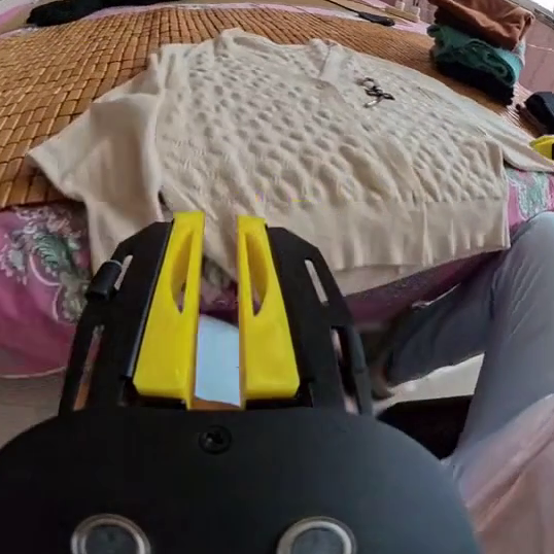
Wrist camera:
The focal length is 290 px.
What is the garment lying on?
A brown woven mat over pink floral fabric
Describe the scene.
A black gripper with yellow fingers points toward a cream knit garment spread out flat, with folded clothes stacked behind it. A person in light blue-grey trousers is partly visible on the right.
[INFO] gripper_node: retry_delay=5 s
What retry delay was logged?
5 s
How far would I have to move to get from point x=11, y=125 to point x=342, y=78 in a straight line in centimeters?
about 61.7 centimeters
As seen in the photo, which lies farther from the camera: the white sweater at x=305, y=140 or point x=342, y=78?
point x=342, y=78
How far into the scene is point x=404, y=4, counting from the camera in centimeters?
about 119.8 centimeters
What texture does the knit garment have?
It has a raised, honeycomb-like knit pattern, with a smoother band along the hem.
